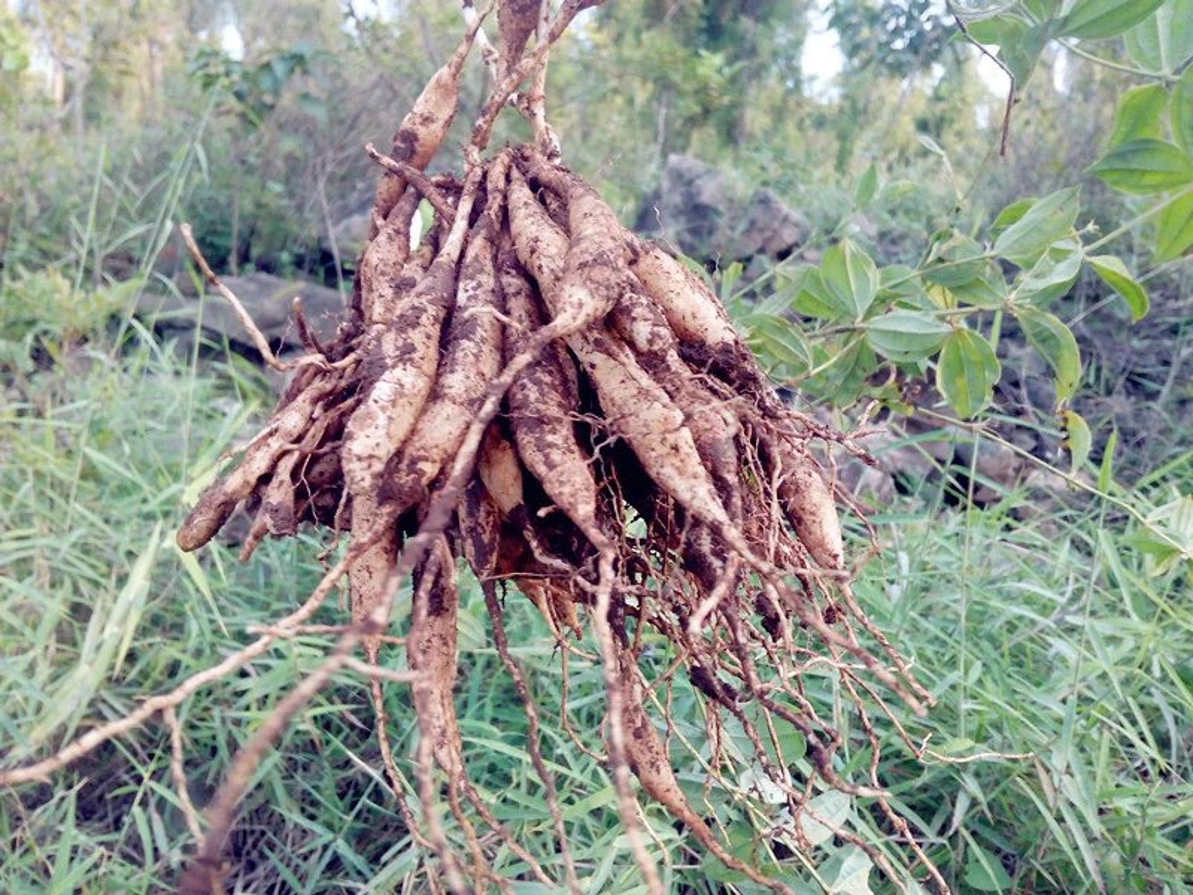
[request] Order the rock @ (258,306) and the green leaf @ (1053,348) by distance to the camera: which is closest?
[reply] green leaf
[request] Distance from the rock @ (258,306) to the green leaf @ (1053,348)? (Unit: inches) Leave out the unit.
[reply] 58
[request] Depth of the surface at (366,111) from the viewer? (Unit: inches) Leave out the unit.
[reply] 95
